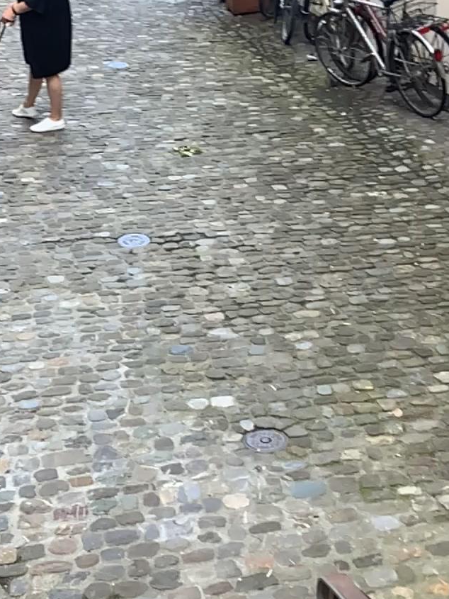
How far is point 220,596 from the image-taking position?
12.5 ft

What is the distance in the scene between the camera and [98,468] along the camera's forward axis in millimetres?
4446

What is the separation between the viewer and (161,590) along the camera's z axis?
3840 mm

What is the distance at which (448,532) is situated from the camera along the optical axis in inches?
161

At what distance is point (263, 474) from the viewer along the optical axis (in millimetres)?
4420
